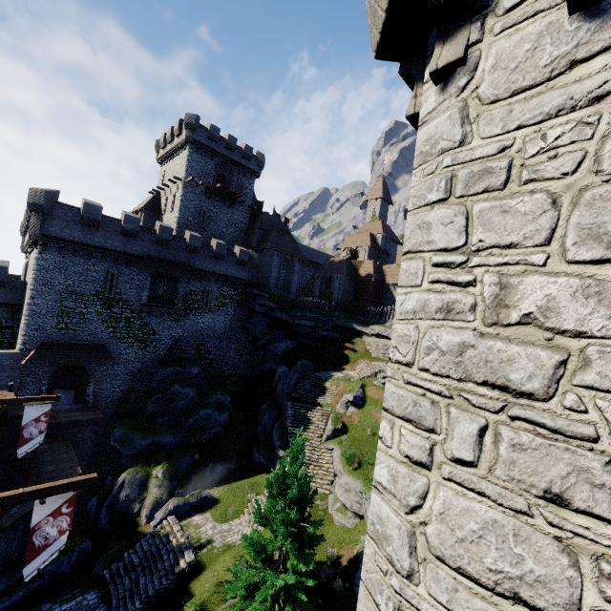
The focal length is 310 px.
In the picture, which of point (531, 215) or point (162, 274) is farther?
point (162, 274)

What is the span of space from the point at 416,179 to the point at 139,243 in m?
30.9

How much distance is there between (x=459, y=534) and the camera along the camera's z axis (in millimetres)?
2262

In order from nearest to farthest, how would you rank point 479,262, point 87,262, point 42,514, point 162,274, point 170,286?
point 479,262
point 42,514
point 87,262
point 162,274
point 170,286

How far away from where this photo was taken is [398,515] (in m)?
2.62

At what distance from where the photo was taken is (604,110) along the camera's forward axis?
1.99m

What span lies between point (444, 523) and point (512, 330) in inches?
61.3

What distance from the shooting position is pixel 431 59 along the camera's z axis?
3.12m

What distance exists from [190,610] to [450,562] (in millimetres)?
17098

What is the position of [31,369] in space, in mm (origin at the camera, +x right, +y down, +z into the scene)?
(-21787, 5115, 24250)

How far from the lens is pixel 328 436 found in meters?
25.3

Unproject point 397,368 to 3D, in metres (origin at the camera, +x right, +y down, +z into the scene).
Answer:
(0.88, 0.60, 2.90)

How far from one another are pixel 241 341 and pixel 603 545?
36.7 m

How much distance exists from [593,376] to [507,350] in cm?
46

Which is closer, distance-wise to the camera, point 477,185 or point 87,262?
point 477,185

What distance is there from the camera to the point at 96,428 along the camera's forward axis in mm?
27531

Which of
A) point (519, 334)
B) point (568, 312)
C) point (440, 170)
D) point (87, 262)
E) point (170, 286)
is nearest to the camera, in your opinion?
point (568, 312)

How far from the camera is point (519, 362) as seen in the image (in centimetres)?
214

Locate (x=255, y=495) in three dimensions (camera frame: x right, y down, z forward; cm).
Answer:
(-363, 1380, 2214)

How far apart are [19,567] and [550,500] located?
84.7 feet

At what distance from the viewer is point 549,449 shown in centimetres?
197

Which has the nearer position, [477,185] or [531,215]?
[531,215]

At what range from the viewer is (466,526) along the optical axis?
7.34ft
